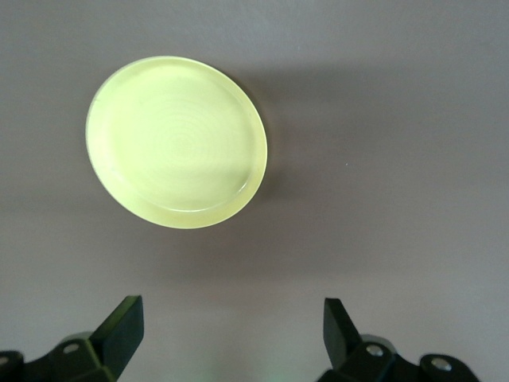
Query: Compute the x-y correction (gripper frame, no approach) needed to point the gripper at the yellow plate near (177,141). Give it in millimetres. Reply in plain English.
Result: It's 72 mm to the left and 95 mm up in the gripper's frame.
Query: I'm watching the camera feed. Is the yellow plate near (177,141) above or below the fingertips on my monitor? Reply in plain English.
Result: The yellow plate near (177,141) appears above the fingertips in the photo.
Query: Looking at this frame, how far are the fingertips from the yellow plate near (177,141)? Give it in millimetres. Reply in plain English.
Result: My estimate: 216 mm.
